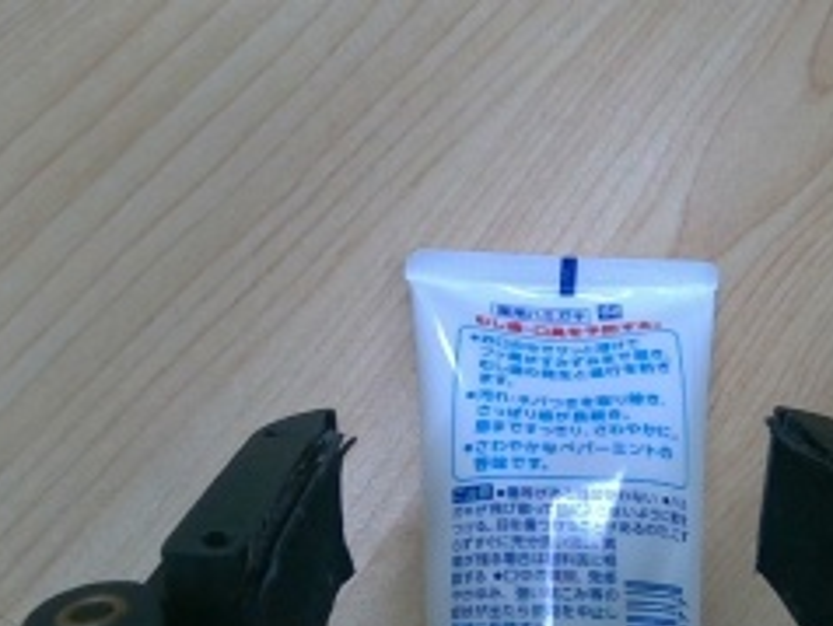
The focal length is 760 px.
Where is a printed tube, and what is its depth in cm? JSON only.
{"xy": [565, 526], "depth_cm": 12.3}
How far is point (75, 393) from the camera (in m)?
0.155
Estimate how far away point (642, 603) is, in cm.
11.8
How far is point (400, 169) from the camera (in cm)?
16.5
